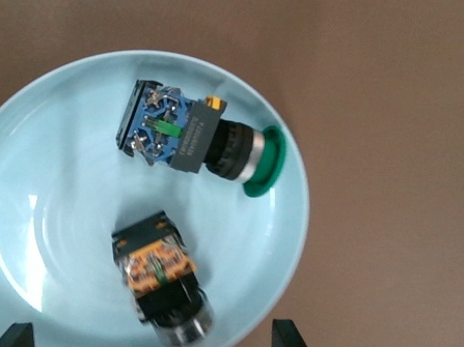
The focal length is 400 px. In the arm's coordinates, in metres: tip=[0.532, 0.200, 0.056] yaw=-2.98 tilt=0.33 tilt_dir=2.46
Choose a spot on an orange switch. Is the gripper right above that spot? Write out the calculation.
Orange switch: pixel (162, 280)
Where the gripper would land: (141, 273)
Error right in the picture ≈ 0.010 m
Error up in the picture ≈ -0.005 m
Picture right, in the arm's axes = (cos(yaw), sin(yaw)) = (cos(-2.98), sin(-2.98)) = (-0.987, -0.161)
Picture up, in the arm's axes = (-sin(yaw), cos(yaw)) = (0.161, -0.987)
Move = error right × picture right + error up × picture up = 0.010 × (-0.987, -0.161) + (-0.005) × (0.161, -0.987) = (-0.011, 0.003) m
Goal = tip + move = (0.532, 0.200) + (-0.011, 0.003) = (0.521, 0.203) m
Distance to move = √((-0.011)² + 0.003²) = 0.011 m
Lined up (within 0.02 m)? 0.011 < 0.02, so yes
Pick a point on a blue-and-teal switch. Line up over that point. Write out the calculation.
Blue-and-teal switch: pixel (188, 138)
Where the gripper would land: (141, 273)
Error right in the picture ≈ 0.025 m
Error up in the picture ≈ 0.069 m
Picture right, in the arm's axes = (cos(yaw), sin(yaw)) = (cos(-2.98), sin(-2.98)) = (-0.987, -0.161)
Picture up, in the arm's axes = (-sin(yaw), cos(yaw)) = (0.161, -0.987)
Move = error right × picture right + error up × picture up = 0.025 × (-0.987, -0.161) + 0.069 × (0.161, -0.987) = (-0.014, -0.072) m
Goal = tip + move = (0.532, 0.200) + (-0.014, -0.072) = (0.518, 0.128) m
Distance to move = √((-0.014)² + (-0.072)²) = 0.073 m
Already lined up (within 0.02 m)? 0.073 ≥ 0.02, so no
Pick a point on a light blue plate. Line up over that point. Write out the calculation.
Light blue plate: pixel (44, 214)
Where the gripper would land: (141, 273)
Error right in the picture ≈ -0.046 m
Error up in the picture ≈ 0.027 m
Picture right, in the arm's axes = (cos(yaw), sin(yaw)) = (cos(-2.98), sin(-2.98)) = (-0.987, -0.161)
Picture up, in the arm's axes = (-sin(yaw), cos(yaw)) = (0.161, -0.987)
Move = error right × picture right + error up × picture up = -0.046 × (-0.987, -0.161) + 0.027 × (0.161, -0.987) = (0.050, -0.019) m
Goal = tip + move = (0.532, 0.200) + (0.050, -0.019) = (0.582, 0.181) m
Distance to move = √(0.050² + (-0.019)²) = 0.053 m
Already lined up (within 0.02 m)? 0.053 ≥ 0.02, so no
